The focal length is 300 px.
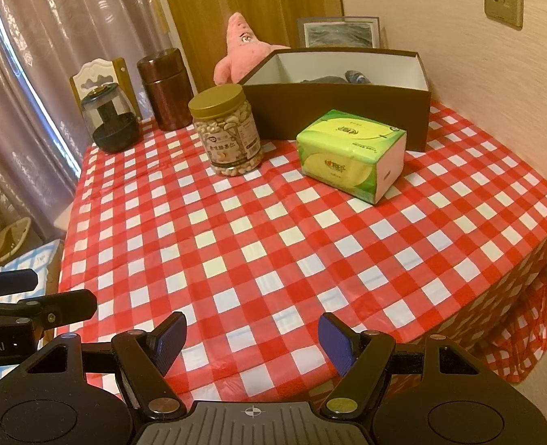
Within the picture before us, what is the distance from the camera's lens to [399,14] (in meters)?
0.58

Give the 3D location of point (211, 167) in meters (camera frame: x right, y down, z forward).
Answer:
(-0.111, -0.101, 0.536)

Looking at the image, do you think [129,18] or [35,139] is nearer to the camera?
[129,18]

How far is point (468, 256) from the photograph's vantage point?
324 millimetres

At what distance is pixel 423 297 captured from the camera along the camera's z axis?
302 mm

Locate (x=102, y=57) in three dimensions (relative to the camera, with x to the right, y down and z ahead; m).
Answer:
(-0.886, -0.906, 1.253)

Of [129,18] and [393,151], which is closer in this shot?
[393,151]

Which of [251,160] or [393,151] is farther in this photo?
[251,160]

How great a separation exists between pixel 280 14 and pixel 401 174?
0.62 metres

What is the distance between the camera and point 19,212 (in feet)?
4.91

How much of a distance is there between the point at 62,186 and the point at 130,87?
1017 millimetres

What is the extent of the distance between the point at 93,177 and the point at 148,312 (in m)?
0.44

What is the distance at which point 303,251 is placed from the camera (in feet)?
1.25

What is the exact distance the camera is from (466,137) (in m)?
0.50

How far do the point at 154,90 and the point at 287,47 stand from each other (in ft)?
1.24

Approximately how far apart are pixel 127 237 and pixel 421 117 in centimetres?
51.7

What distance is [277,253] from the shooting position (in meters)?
0.39

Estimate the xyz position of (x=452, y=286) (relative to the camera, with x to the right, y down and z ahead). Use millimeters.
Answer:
(208, 70, 302)

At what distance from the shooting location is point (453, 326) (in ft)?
1.00

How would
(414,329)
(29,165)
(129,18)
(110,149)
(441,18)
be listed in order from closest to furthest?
(414,329)
(441,18)
(110,149)
(129,18)
(29,165)

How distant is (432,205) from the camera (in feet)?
1.29

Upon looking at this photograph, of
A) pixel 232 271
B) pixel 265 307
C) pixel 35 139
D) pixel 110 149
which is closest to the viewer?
pixel 265 307

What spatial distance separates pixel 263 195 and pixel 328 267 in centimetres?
17.1
